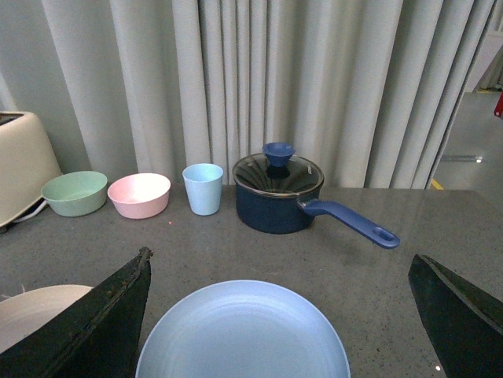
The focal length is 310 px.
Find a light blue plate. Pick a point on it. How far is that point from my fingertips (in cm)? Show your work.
Where the fingertips would meet: at (276, 263), depth ≈ 10.0 cm
Light blue plate: at (243, 334), depth ≈ 38.9 cm
Forward = object depth - fingertip depth = 38.9 - 10.0 = 28.9 cm
Right of the fingertips ≈ -1.9 cm
Down from the fingertips ≈ 15.4 cm
Total distance = √(forward² + right² + down²) = √(28.9² + (-1.9)² + 15.4²) = 32.8 cm
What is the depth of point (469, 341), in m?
0.076
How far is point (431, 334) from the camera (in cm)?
9.0
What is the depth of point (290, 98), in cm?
66.4
